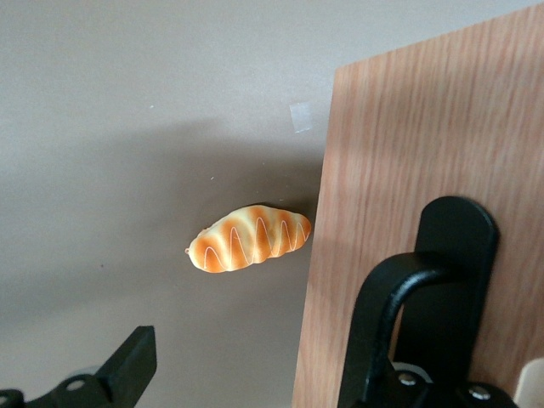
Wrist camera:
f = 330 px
Work out how far the gripper fingertips are from the toy bread at (253, 234).
1: 16.8 centimetres
2: 31.6 centimetres
1

